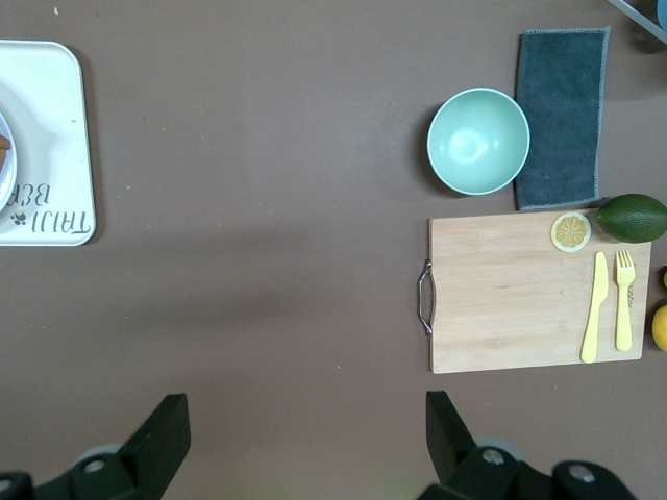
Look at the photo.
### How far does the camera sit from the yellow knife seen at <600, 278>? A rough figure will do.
588 millimeters

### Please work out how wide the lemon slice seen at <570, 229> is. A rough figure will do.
57 millimeters

